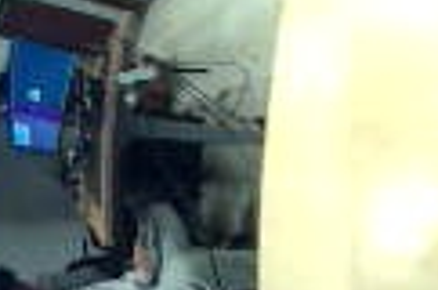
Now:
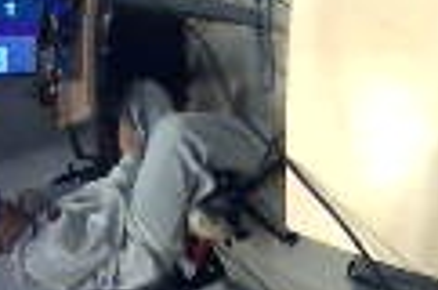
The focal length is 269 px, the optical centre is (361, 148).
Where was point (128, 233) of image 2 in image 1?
out of view
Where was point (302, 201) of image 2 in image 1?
out of view
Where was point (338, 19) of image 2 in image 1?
out of view
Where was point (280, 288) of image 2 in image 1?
out of view
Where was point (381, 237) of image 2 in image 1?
out of view
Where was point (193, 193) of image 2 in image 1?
out of view
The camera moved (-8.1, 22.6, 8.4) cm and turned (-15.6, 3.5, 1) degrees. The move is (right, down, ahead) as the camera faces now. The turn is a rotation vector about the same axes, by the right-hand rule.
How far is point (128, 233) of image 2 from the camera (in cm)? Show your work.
Same point in image 1: out of view, so can't triangulate
Depth by eye ≈ 67.7 cm
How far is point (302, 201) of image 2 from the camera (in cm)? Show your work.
Same point in image 1: out of view, so can't triangulate
Depth by eye ≈ 30.7 cm
